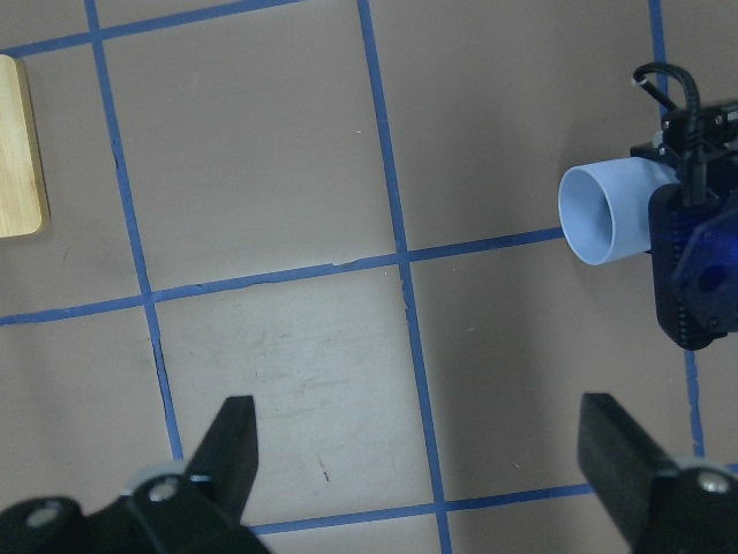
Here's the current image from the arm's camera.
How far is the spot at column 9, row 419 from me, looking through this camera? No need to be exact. 0.52 metres
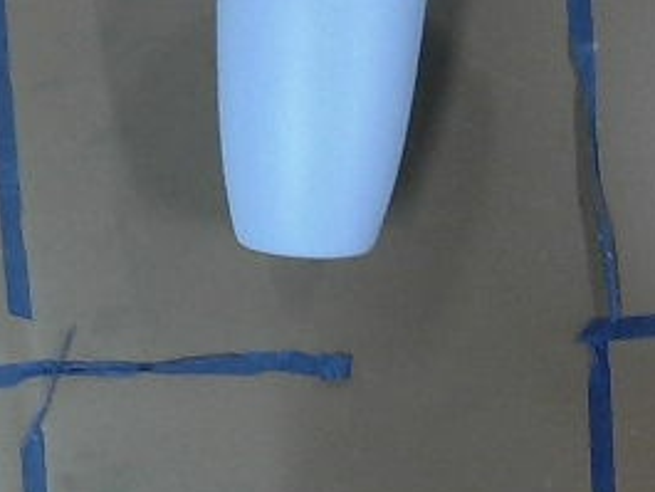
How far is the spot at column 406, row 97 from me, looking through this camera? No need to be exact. 0.43 metres
